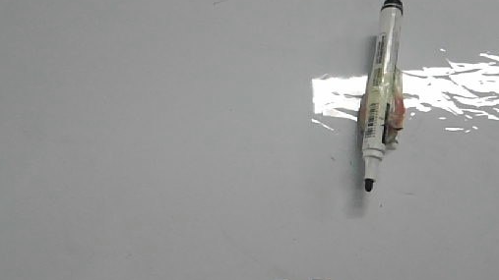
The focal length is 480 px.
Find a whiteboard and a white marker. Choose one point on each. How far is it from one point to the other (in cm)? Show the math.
Whiteboard: pixel (173, 171), depth: about 32.1 cm
White marker: pixel (379, 97), depth: about 30.9 cm
Offset across the image: about 14.2 cm
Depth offset = 32.1 - 30.9 = 1.2 cm
Distance = sqrt(offset across the image^2 + depth offset^2) = sqrt(14.2^2 + 1.2^2) = 14.3 cm
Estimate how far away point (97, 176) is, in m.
0.320
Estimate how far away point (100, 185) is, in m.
0.318
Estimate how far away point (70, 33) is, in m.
0.356
